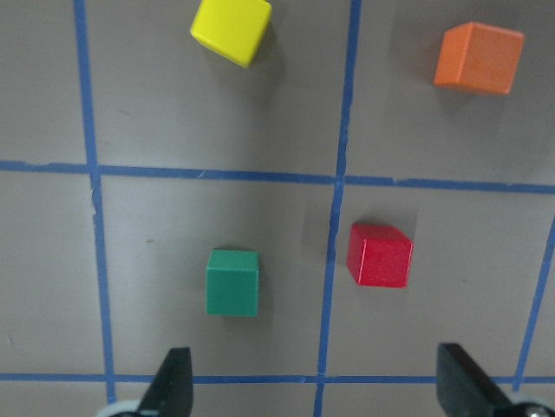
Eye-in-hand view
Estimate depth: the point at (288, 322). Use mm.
485 millimeters
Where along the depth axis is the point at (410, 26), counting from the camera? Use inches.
15.8 inches
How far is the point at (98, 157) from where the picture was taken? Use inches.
16.4 inches
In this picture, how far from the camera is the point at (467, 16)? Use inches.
15.9 inches
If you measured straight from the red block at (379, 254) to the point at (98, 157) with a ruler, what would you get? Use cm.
30.7 centimeters
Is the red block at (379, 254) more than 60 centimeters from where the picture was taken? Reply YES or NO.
NO
